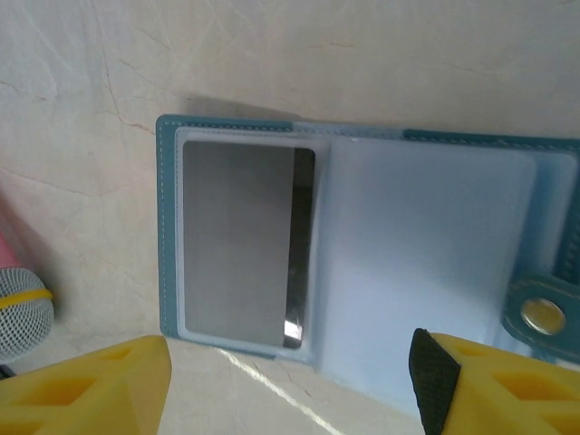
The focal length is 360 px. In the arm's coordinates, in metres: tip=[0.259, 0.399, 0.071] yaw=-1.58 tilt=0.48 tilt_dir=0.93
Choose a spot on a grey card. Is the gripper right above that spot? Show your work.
Grey card: at (237, 241)
Where the gripper would land: (340, 288)
Offset right in the image ≈ -0.043 m
Offset up in the image ≈ 0.016 m
Image right, in the arm's axes = (cos(yaw), sin(yaw)) = (cos(-1.58), sin(-1.58)) = (-0.009, -1.000)
Image up, in the arm's axes = (-sin(yaw), cos(yaw)) = (1.000, -0.009)
Move = offset right × image right + offset up × image up = -0.043 × (-0.009, -1.000) + 0.016 × (1.000, -0.009) = (0.016, 0.043) m
Goal = tip + move = (0.259, 0.399) + (0.016, 0.043) = (0.275, 0.442) m
Length of the move = √(0.016² + 0.043²) = 0.046 m
Lined up (within 0.02 m)? 0.046 ≥ 0.02, so no
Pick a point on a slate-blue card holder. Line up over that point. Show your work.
Slate-blue card holder: at (426, 262)
Where the gripper would land: (340, 288)
Offset right in the image ≈ 0.030 m
Offset up in the image ≈ 0.014 m
Image right, in the arm's axes = (cos(yaw), sin(yaw)) = (cos(-1.58), sin(-1.58)) = (-0.009, -1.000)
Image up, in the arm's axes = (-sin(yaw), cos(yaw)) = (1.000, -0.009)
Move = offset right × image right + offset up × image up = 0.030 × (-0.009, -1.000) + 0.014 × (1.000, -0.009) = (0.014, -0.030) m
Goal = tip + move = (0.259, 0.399) + (0.014, -0.030) = (0.273, 0.369) m
Length of the move = √(0.014² + (-0.030)²) = 0.033 m
Already lined up (within 0.02 m)? 0.033 ≥ 0.02, so no
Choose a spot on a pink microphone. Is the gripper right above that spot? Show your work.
Pink microphone: at (22, 313)
Where the gripper would land: (340, 288)
Offset right in the image ≈ -0.183 m
Offset up in the image ≈ -0.036 m
Image right, in the arm's axes = (cos(yaw), sin(yaw)) = (cos(-1.58), sin(-1.58)) = (-0.009, -1.000)
Image up, in the arm's axes = (-sin(yaw), cos(yaw)) = (1.000, -0.009)
Move = offset right × image right + offset up × image up = -0.183 × (-0.009, -1.000) + (-0.036) × (1.000, -0.009) = (-0.034, 0.183) m
Goal = tip + move = (0.259, 0.399) + (-0.034, 0.183) = (0.225, 0.582) m
Length of the move = √((-0.034)² + 0.183²) = 0.186 m
Lined up (within 0.02 m)? 0.186 ≥ 0.02, so no
